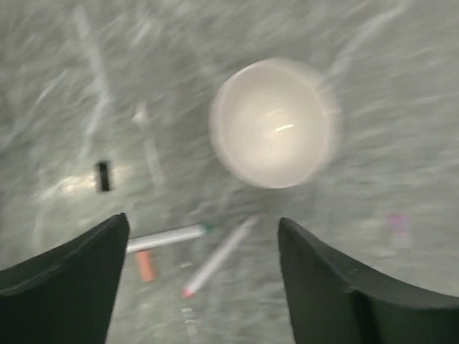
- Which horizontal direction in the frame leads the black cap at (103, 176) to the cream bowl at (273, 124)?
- Right.
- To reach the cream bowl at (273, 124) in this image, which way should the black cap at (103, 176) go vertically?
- Up.
